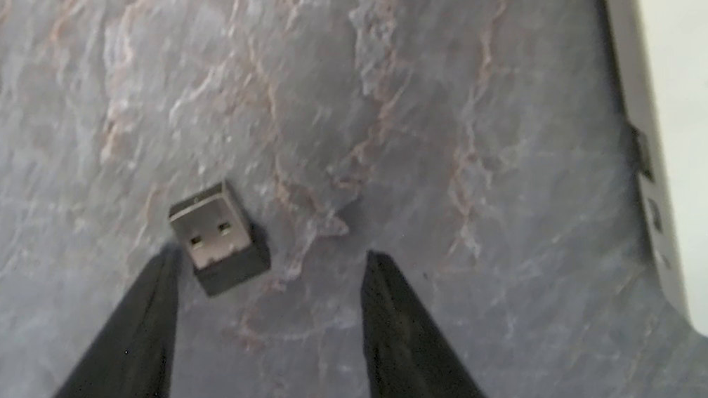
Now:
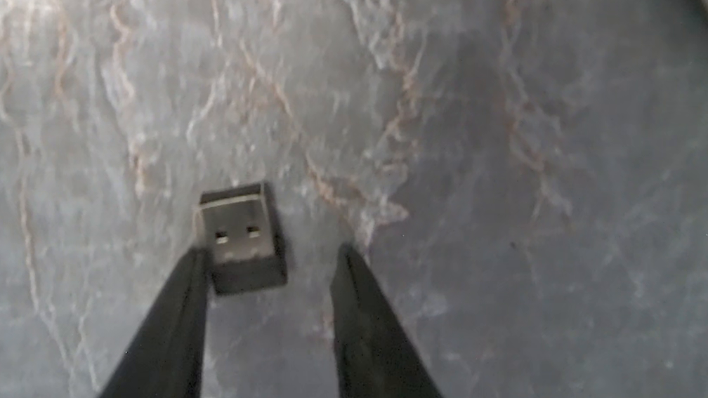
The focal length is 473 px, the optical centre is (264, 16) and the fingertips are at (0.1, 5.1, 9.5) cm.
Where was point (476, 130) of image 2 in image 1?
[426, 168]
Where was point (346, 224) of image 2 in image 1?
[291, 230]
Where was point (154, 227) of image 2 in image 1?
[107, 196]
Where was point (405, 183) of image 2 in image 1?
[354, 202]
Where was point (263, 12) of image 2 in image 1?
[279, 16]
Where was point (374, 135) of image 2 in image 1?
[341, 152]
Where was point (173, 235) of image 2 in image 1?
[124, 208]
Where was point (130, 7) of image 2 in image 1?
out of view
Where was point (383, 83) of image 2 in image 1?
[363, 108]
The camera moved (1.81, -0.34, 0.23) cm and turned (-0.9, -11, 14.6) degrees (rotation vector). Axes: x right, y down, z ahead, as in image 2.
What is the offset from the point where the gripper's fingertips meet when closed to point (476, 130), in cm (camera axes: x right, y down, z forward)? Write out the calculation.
Same point in image 1: (426, 168)
Lens distortion: small
Corrected for the turn = (426, 168) rotated by (0.9, 11, -14.6) degrees = (571, 112)
Shift in x = 571 − 476 = 95 px
Pixels from centre = 571 − 264 = 307 px
Depth = (focal length × move right − pixels from centre × move ahead) / shift = (473 × 1.81 − 307 × 0.23) / 95 = (856.13 − 70.61) / 95 = 785.52 / 95 = 8.3 cm
Right of the camera = (x − centre x) × depth / focal length = (476 − 264) × 8.3 / 473 = 3.7 cm
Down from the camera = (y − centre y) × depth / focal length = (130 − 16) × 8.3 / 473 = 2.0 cm
From the fingertips = (right, down, depth) − fingertips = (3.7, 2.0, 8.3) − (0.1, 5.1, 9.5) = (3.6, -3.1, -1.2) cm
Between the fingers? no
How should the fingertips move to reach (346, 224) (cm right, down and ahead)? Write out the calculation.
Same point in image 1: (291, 230)
Lens distortion: small
Corrected for the turn = (291, 230) rotated by (0.9, 11, -14.6) degrees = (438, 204)
Shift in x = 438 − 346 = 92 px
Pixels from centre = 438 − 264 = 174 px
Depth = (focal length × move right − pixels from centre × move ahead) / shift = (473 × 1.81 − 174 × 0.23) / 92 = (856.13 − 40.02) / 92 = 816.11 / 92 = 8.9 cm
Right of the camera ≈ 1.5 cm
Down from the camera ≈ 3.7 cm
From the fingertips = (right, down, depth) − fingertips = (1.5, 3.7, 8.9) − (0.1, 5.1, 9.5) = (1.4, -1.4, -0.6) cm
Between the fingers? maybe
